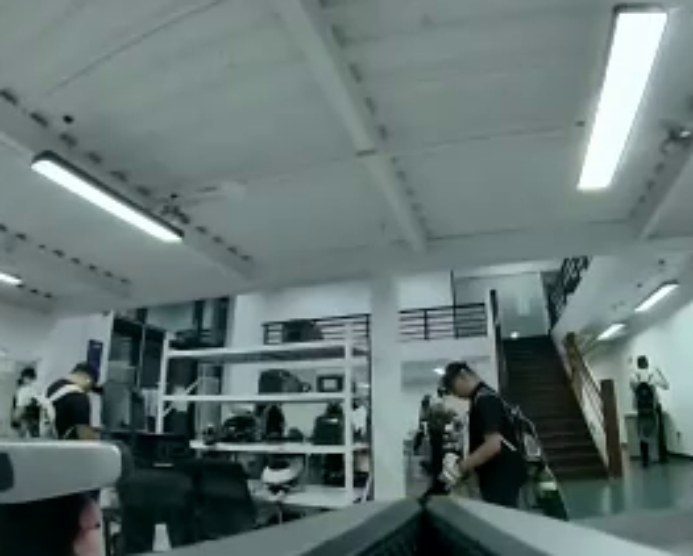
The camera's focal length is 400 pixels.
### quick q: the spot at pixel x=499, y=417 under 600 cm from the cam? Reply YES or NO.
YES

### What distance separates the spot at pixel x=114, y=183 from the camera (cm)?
Around 303.9 cm.

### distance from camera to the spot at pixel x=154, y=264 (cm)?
I'd estimate 461.5 cm.

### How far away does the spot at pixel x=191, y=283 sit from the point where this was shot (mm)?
4913 mm, roughly.

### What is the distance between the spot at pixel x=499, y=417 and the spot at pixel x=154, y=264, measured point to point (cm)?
It's about 407.5 cm.

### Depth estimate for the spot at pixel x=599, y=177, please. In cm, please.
199.2 cm, roughly.

